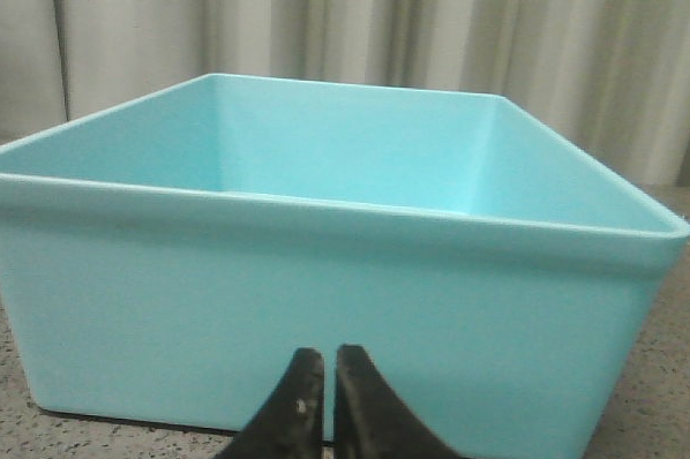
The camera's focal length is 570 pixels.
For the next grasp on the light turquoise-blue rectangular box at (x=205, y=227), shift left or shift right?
Left
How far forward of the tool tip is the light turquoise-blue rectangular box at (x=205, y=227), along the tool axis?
75 mm
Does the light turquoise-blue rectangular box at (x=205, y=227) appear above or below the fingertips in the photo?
Above
